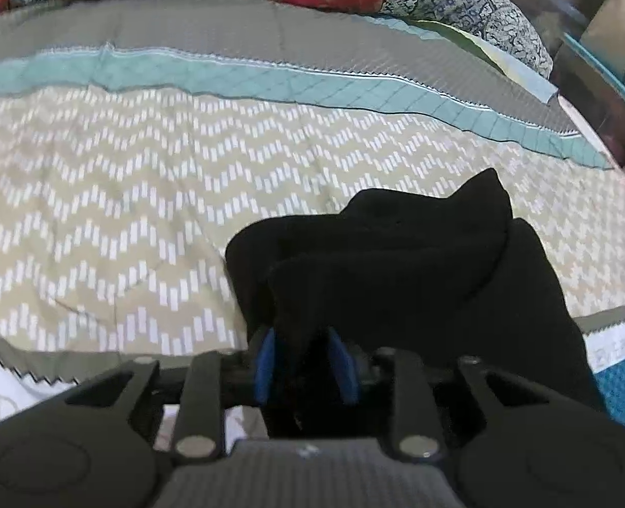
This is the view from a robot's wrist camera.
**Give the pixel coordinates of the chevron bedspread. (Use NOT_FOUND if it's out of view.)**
95,212

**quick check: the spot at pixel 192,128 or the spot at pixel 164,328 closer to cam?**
The spot at pixel 164,328.

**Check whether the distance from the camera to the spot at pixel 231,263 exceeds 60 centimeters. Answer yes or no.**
No.

